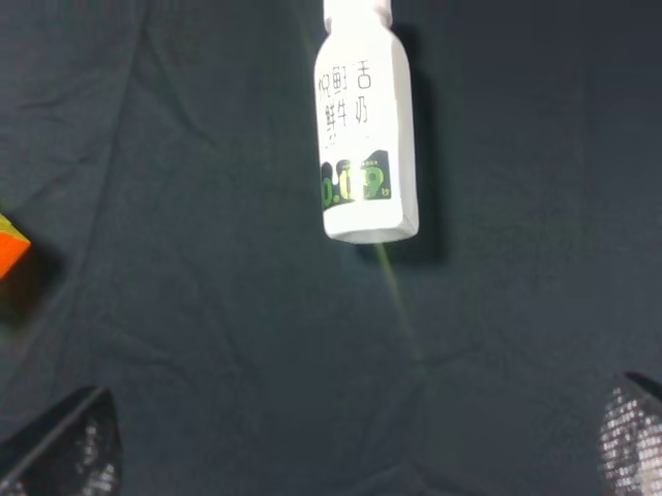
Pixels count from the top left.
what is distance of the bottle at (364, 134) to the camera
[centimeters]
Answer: Approximately 35.2 centimeters.
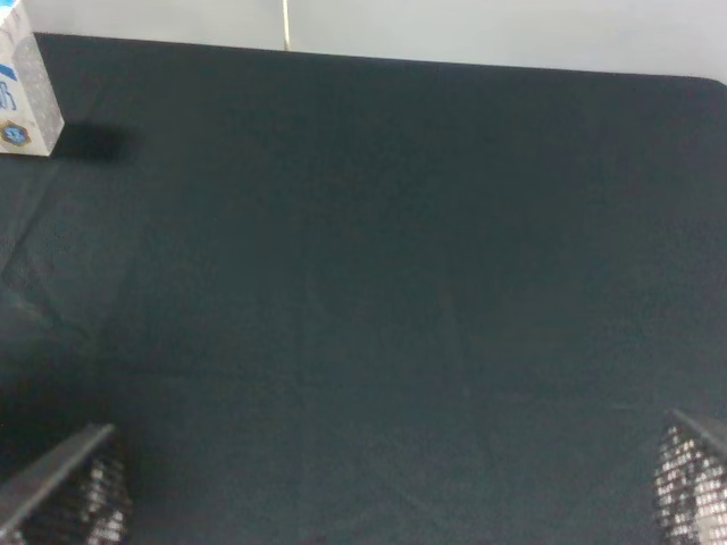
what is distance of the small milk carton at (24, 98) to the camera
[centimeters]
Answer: Approximately 47.5 centimeters.
